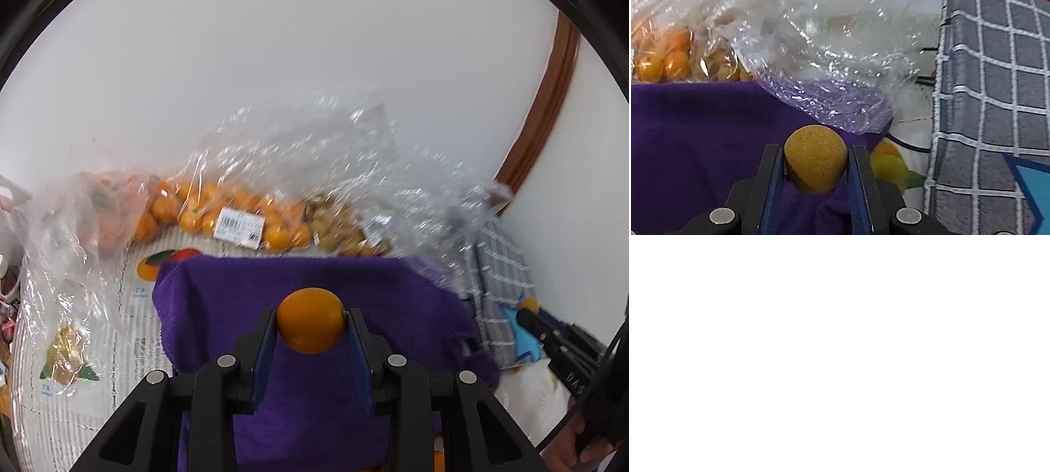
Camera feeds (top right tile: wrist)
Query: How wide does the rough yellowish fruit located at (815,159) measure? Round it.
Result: ~2 cm.
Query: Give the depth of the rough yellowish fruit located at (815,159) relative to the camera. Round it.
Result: ~11 cm.
